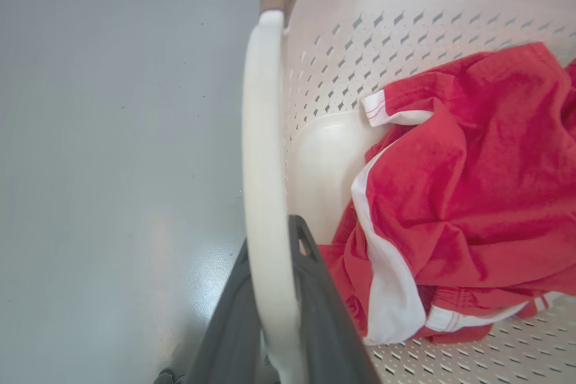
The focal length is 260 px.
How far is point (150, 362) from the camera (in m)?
0.371
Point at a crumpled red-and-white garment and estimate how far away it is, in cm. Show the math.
Location: (477, 186)
Endpoints: (451, 62), (497, 321)
Size in pixels = sqrt((497 - 451)^2 + (321 - 62)^2) = 263 px
Physical size ≈ 17.1 cm
Distance from the camera = focal length * physical size / size in pixels = 260 * 17.1 / 263 = 16.9 cm
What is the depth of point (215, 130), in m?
0.413
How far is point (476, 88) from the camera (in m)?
0.170
